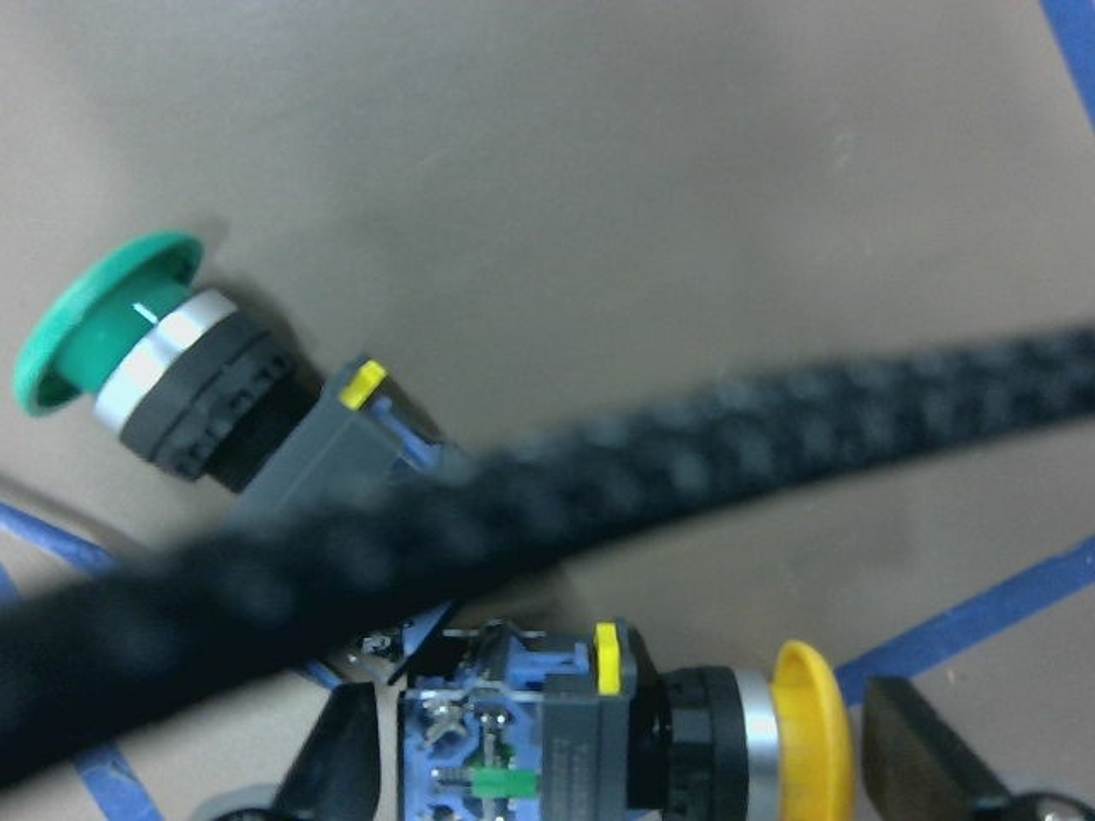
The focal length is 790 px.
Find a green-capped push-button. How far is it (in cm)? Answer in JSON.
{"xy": [130, 289], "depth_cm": 12.6}
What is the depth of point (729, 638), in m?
0.169
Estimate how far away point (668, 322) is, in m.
0.159
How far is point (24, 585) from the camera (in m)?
0.157
